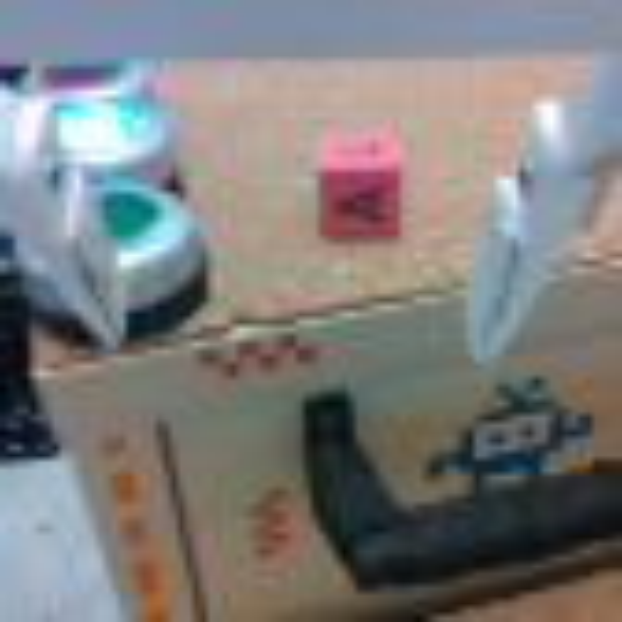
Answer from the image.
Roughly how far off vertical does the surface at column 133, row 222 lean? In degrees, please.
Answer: 27
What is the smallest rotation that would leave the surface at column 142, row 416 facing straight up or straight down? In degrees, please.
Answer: 88
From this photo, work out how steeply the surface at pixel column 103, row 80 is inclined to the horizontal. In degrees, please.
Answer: 4
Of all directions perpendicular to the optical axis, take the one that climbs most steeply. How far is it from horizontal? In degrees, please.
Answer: 52
